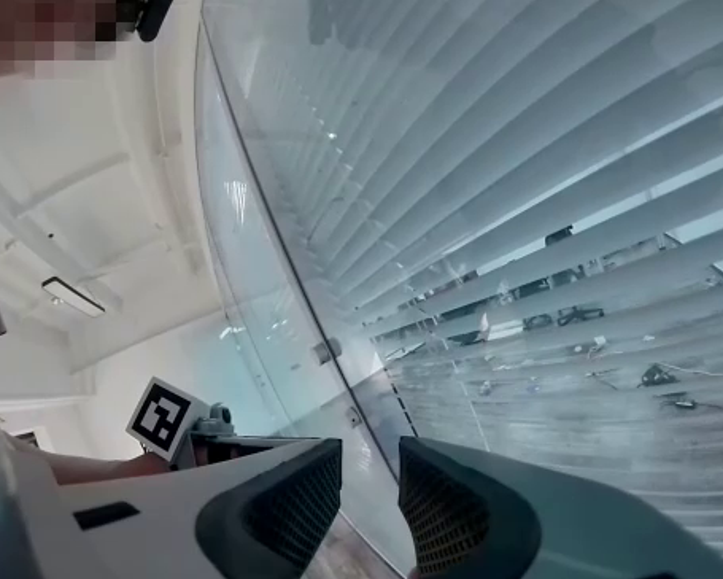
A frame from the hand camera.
A straight line from point (280, 226) to the blinds at pixel (582, 236) would be 36.0 centimeters long.
The blinds at pixel (582, 236) sits 9.5 centimeters from the camera.
When point (337, 177) and point (324, 516) are compared by distance to the camera, the closer is point (324, 516).
